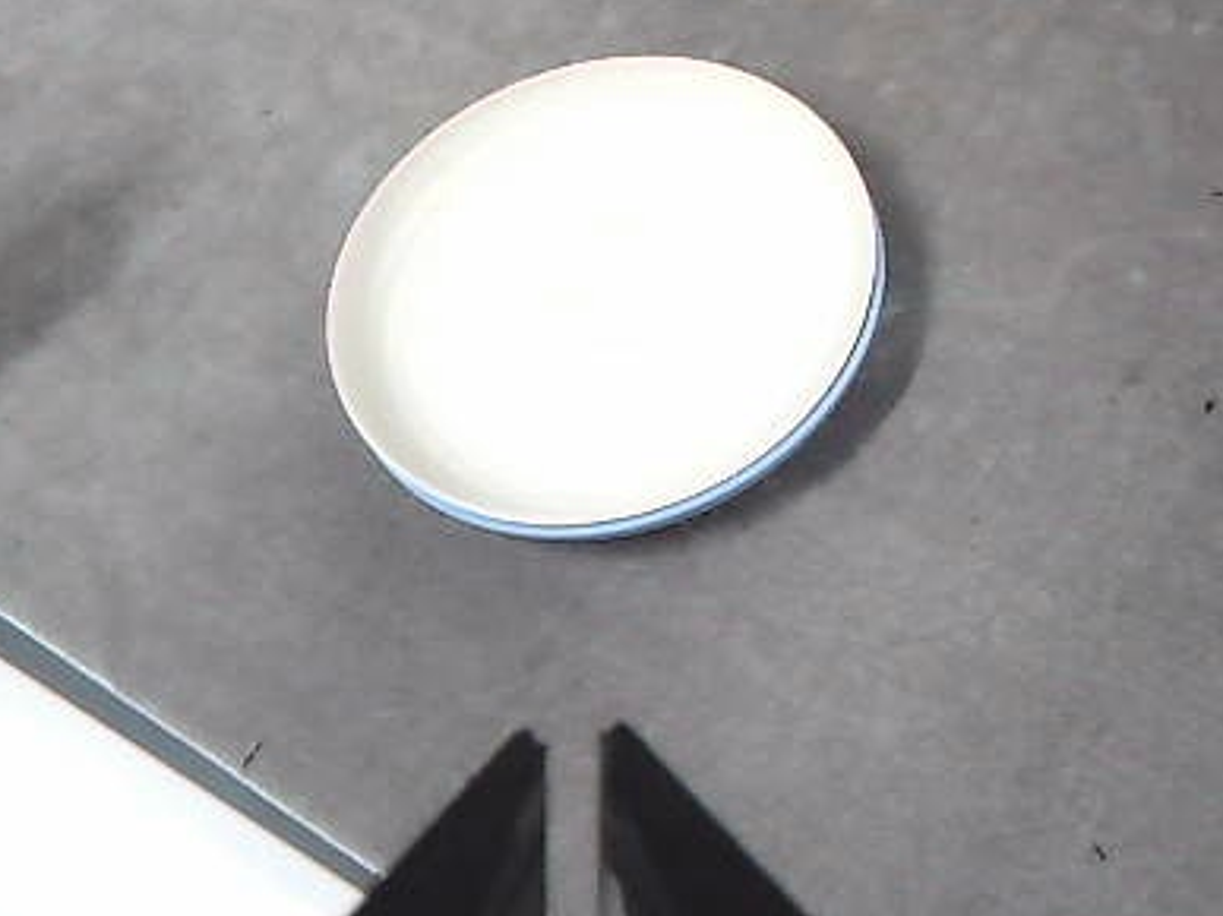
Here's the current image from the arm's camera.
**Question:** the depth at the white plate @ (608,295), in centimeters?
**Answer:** Estimated at 52.8 centimeters.

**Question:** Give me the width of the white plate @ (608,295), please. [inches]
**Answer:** Somewhere near 7.8 inches.

